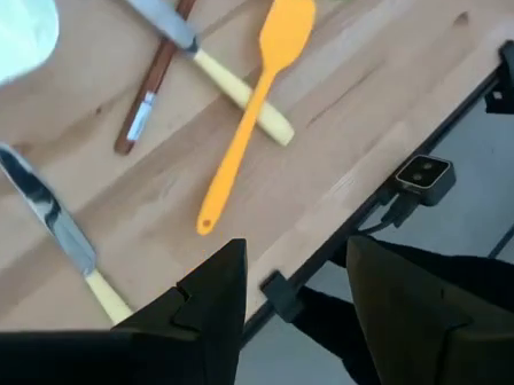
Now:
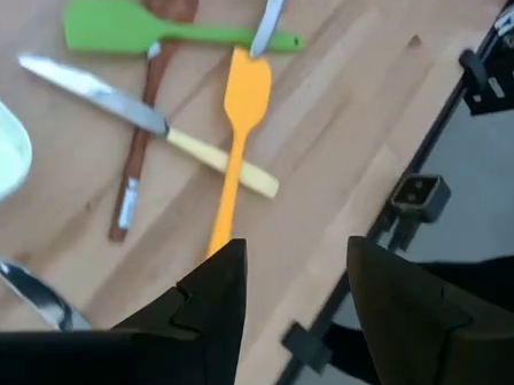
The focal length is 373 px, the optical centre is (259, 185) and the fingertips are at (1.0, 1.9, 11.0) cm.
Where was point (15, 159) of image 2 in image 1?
[31, 41]
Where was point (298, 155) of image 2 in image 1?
[320, 108]
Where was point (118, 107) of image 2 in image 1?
[149, 9]
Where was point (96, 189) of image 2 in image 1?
[111, 94]
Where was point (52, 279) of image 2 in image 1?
[49, 176]
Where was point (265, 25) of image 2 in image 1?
out of view
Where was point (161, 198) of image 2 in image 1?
[175, 118]
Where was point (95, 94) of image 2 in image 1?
out of view
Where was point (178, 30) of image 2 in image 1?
out of view
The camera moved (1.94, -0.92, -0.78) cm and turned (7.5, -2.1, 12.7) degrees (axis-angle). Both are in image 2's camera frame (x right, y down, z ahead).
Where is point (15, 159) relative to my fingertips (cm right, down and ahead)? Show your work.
Match in image 1: (31, 41)
Lens distortion: small
Corrected for the turn = (31, 41) rotated by (-7.5, 2.1, -12.7) degrees = (37, 145)
Disparity in x = 37 - 15 = 22 px
Pixels from centre = 37 - 259 = -222 px
Depth = (focal length * move right - pixels from centre * move ahead) / disparity = (373 * 1.94 - (-222) * (-0.78)) / 22 = (723.62 - 173.16) / 22 = 550.46 / 22 = 25.0 cm
Right of the camera: about -16.6 cm
Down from the camera: about -1.7 cm
From the fingertips = (right, down, depth) - fingertips = (-16.6, -1.7, 25.0) - (1.0, 1.9, 11.0) = (-17.6, -3.6, 14.0) cm
Between the fingers? no
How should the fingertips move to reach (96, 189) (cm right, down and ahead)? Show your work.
Match in image 1: (111, 94)
Lens distortion: small
Corrected for the turn = (111, 94) rotated by (-7.5, 2.1, -12.7) degrees = (118, 177)
Disparity in x = 118 - 96 = 22 px
Pixels from centre = 118 - 259 = -141 px
Depth = (focal length * move right - pixels from centre * move ahead) / disparity = (373 * 1.94 - (-141) * (-0.78)) / 22 = (723.62 - 109.98) / 22 = 613.64 / 22 = 27.9 cm
Right of the camera = (x - centre x) * depth / focal length = (96 - 259) * 27.9 / 373 = -12.2 cm
Down from the camera = (y - centre y) * depth / focal length = (189 - 185) * 27.9 / 373 = 0.3 cm
From the fingertips = (right, down, depth) - fingertips = (-12.2, 0.3, 27.9) - (1.0, 1.9, 11.0) = (-13.2, -1.6, 16.9) cm
Between the fingers? no
